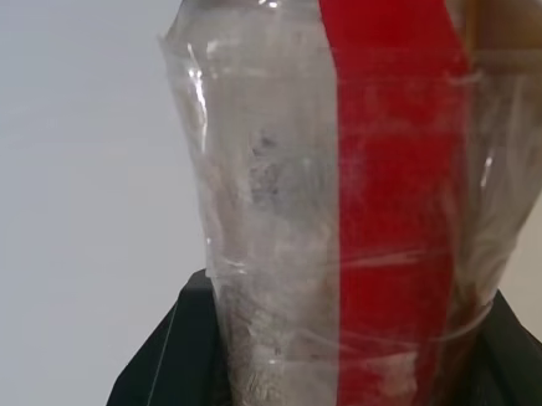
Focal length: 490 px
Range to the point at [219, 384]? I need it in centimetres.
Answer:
6.6
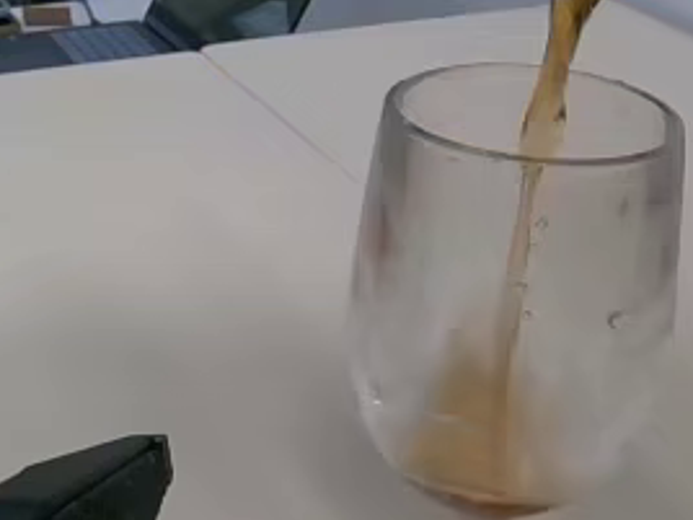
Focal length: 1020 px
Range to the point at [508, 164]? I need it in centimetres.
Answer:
18.2
